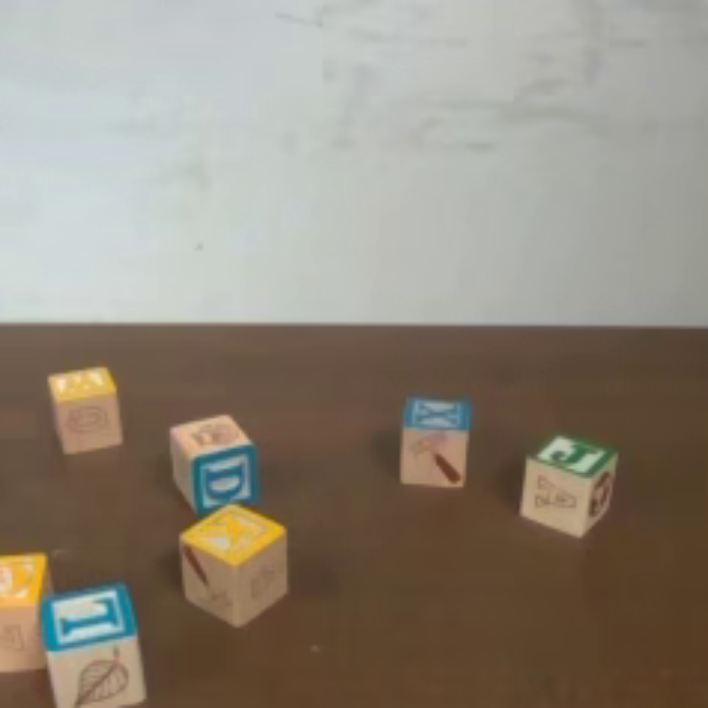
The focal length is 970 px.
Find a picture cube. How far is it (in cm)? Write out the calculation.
Pixel: (94, 652)
Edge pixels: (49, 658), (137, 643)
Span in pixels = sqrt((137 - 49)^2 + (658 - 643)^2) = 89 px
Actual span: about 2.9 cm
Distance = focal length * actual span / span in pixels = 970 * 2.9 / 89 = 31.6 cm
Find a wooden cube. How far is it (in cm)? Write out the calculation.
Pixel: (234, 548)
Edge pixels: (230, 506), (239, 625)
Span in pixels = sqrt((239 - 230)^2 + (625 - 506)^2) = 119 px
Actual span: about 4.6 cm
Distance = focal length * actual span / span in pixels = 970 * 4.6 / 119 = 37.5 cm
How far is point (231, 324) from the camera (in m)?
0.631
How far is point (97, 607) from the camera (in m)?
0.333
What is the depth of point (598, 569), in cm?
40.3
